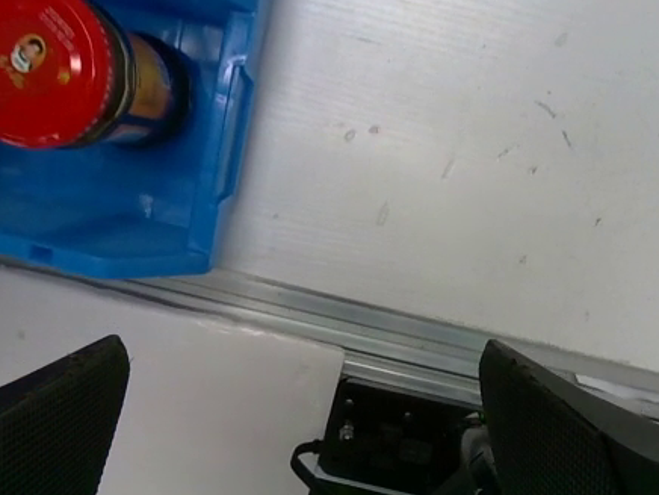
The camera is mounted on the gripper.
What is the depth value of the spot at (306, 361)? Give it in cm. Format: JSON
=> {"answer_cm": 38.8}
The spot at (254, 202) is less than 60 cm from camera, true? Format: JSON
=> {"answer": true}
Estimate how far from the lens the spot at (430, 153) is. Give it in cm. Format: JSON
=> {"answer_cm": 36.8}
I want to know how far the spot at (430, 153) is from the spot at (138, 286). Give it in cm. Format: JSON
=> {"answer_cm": 20.7}
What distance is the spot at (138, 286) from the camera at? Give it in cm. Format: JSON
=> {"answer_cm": 39.1}
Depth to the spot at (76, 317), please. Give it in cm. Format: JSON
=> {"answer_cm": 39.3}
